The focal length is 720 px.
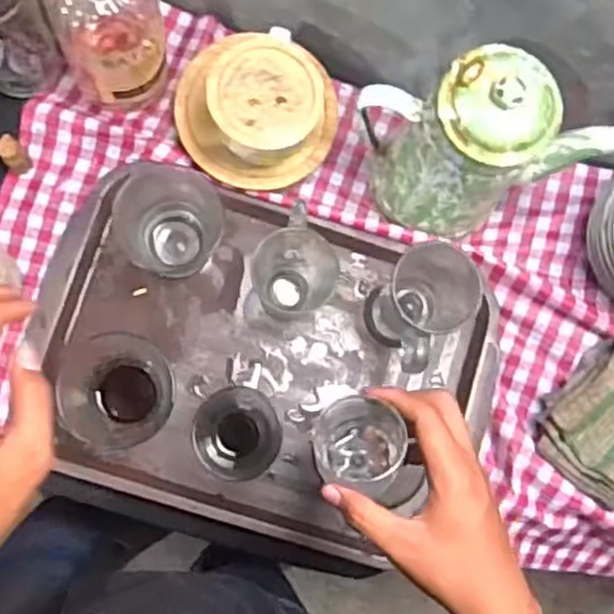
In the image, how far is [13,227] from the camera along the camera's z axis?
698 mm

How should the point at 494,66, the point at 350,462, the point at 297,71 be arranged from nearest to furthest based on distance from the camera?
1. the point at 350,462
2. the point at 494,66
3. the point at 297,71

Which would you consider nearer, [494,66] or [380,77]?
[494,66]

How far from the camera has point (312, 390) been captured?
702 mm

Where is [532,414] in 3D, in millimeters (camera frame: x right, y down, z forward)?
(218, 104, 693)

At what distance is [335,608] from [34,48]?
3.592ft

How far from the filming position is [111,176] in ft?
2.32

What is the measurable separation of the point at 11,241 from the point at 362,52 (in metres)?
0.39

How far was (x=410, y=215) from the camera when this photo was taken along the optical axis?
701 mm

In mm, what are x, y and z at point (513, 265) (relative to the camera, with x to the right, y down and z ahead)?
(208, -42, 728)

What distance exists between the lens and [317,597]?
135.7 cm

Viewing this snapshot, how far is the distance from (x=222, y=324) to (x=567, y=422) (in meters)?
0.34

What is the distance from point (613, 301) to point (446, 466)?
375mm

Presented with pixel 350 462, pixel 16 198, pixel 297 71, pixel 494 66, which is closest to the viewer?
pixel 350 462

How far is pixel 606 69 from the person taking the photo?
2.055 feet

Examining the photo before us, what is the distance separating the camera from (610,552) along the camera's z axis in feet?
2.37

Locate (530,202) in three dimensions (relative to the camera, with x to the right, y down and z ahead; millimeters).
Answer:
(231, -108, 748)

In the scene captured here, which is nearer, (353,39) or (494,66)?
(494,66)

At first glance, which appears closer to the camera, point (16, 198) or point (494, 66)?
point (494, 66)

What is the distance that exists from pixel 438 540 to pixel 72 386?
1.326ft

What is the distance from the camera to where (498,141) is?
546mm

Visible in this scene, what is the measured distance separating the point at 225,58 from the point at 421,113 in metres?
0.18

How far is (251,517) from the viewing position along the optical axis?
67.6 centimetres
